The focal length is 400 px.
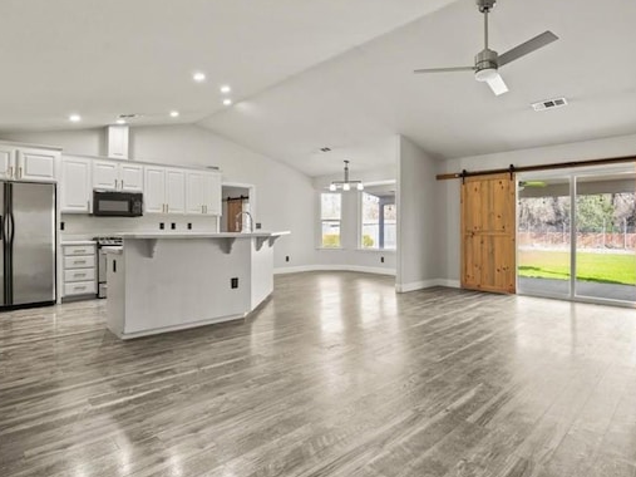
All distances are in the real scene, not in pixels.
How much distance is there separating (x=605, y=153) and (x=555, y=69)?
220cm

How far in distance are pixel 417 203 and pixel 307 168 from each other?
11.9ft

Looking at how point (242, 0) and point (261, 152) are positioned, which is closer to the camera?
point (242, 0)

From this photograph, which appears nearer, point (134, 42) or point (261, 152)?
point (134, 42)

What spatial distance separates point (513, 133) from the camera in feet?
19.3

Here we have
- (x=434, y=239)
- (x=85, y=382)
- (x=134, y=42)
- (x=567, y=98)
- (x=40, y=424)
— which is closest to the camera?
(x=40, y=424)

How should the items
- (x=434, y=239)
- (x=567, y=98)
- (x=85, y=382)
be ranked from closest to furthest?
(x=85, y=382)
(x=567, y=98)
(x=434, y=239)

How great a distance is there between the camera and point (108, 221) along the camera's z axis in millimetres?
7148

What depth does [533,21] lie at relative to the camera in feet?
11.5

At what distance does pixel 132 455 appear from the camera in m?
2.03

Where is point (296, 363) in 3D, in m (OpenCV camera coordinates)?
(-0.17, 1.02, 3.29)

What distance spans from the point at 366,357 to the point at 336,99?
407 centimetres

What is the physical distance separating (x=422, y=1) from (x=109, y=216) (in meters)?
5.99

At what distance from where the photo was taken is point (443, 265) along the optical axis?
755cm

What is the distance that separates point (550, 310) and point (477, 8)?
392 centimetres

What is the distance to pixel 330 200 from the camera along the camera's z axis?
10.4 metres

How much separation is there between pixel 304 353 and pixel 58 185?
15.7 feet

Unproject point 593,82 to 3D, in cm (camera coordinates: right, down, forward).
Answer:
(313, -177, 426)

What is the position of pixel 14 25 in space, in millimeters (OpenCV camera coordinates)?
(-2205, -1555, 3013)

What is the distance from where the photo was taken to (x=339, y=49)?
4437mm

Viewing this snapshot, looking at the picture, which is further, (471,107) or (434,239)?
(434,239)

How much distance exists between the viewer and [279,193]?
9727mm

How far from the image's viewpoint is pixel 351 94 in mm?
5748
